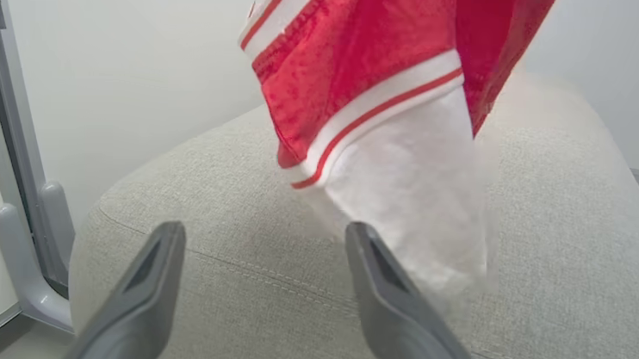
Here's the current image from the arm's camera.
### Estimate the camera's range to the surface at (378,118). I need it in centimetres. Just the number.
20.5

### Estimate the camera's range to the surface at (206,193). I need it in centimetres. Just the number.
38.3

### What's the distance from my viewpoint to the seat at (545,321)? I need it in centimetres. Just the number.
27.4

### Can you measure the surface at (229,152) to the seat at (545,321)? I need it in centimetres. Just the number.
32.7

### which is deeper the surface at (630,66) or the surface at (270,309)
surface at (630,66)

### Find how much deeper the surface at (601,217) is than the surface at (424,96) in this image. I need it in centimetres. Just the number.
17.9

